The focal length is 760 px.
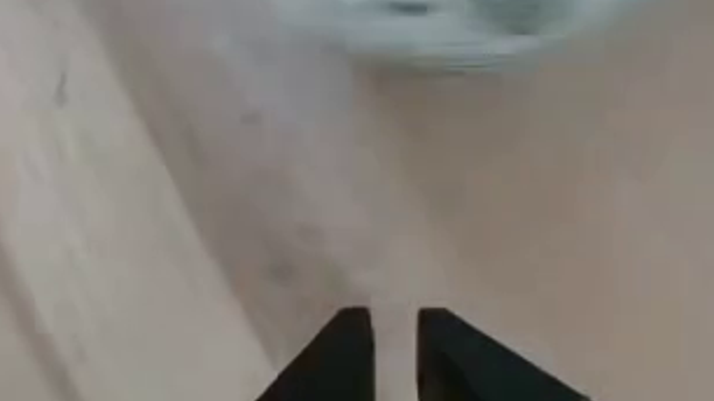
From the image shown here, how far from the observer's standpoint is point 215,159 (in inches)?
6.48

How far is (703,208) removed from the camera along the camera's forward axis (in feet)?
0.547

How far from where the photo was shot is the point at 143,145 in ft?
0.539

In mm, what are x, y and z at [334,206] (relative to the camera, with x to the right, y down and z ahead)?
(-5, 1, 166)

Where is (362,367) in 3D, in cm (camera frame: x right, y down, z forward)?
(0.1, 1.9, 8.6)

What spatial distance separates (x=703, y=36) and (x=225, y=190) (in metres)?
0.107

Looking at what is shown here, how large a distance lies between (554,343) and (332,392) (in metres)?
0.104

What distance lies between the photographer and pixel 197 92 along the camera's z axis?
163 millimetres

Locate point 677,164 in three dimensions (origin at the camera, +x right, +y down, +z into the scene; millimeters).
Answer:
(69, -8, 165)

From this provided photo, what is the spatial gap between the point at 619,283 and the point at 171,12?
0.114 metres

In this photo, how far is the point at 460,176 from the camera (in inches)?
6.51

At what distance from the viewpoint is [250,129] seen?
0.164 m

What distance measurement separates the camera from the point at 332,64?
0.533 feet

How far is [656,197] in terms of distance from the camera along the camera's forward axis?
0.546ft

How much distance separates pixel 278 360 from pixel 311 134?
0.168ft

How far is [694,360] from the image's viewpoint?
6.71 inches

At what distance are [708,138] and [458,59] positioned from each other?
5.6 cm

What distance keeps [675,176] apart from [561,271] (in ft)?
0.104
